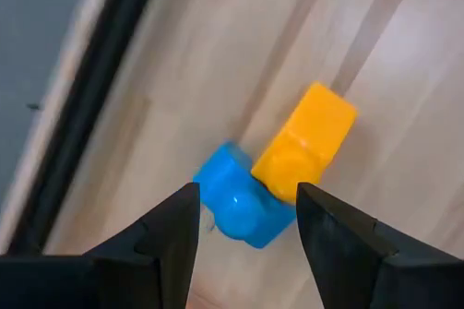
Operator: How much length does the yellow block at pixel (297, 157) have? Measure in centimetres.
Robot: Estimated 6.4 centimetres.
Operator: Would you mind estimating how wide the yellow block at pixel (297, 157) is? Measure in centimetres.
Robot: I'd put it at 2.8 centimetres.
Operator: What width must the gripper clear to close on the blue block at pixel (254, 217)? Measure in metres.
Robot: Close to 0.029 metres.
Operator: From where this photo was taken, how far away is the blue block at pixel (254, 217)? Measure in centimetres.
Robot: The camera is 14.4 centimetres from the blue block at pixel (254, 217).
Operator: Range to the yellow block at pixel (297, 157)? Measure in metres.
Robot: Maybe 0.147 metres.
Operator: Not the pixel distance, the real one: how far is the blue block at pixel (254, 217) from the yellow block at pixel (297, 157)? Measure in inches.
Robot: I'd say 1.4 inches.
